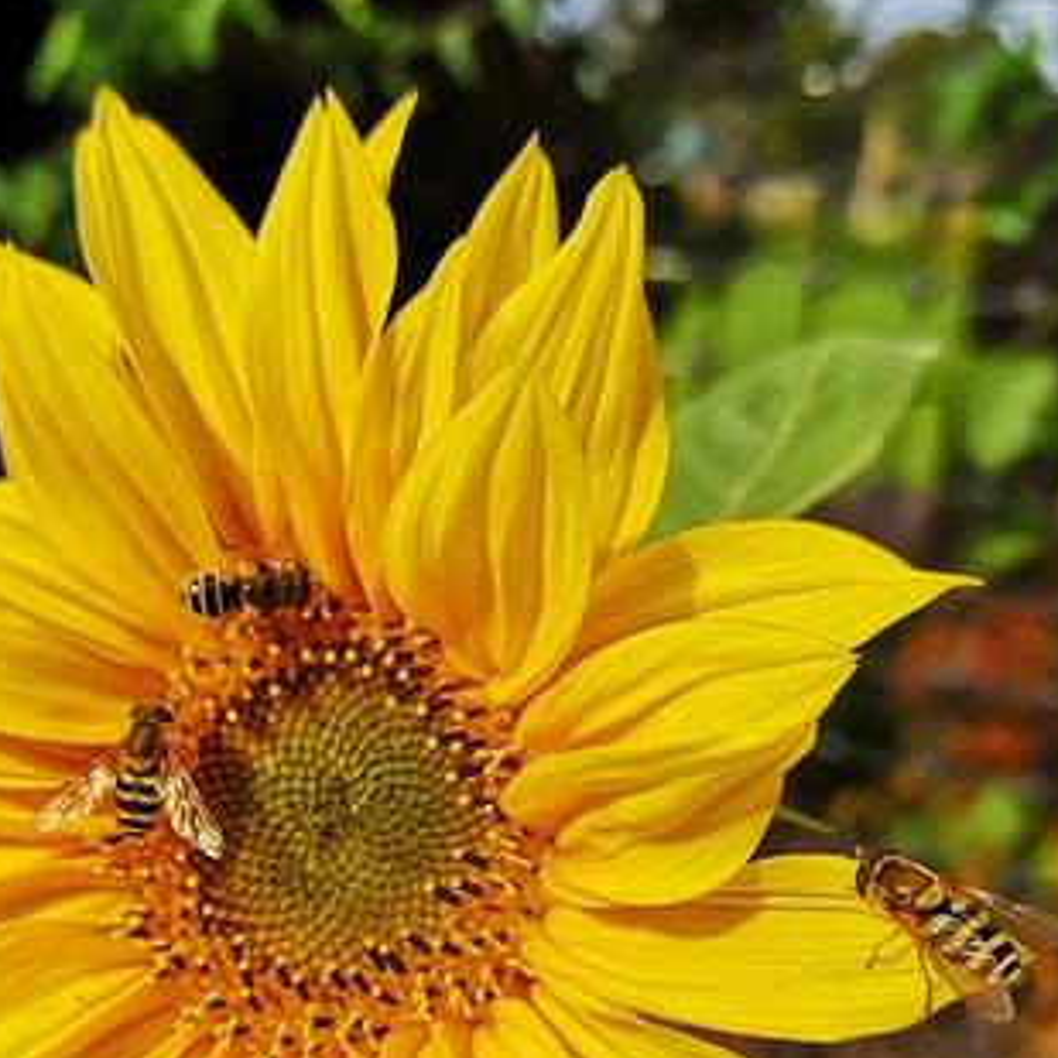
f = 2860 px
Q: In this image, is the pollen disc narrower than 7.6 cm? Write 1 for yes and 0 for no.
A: 1
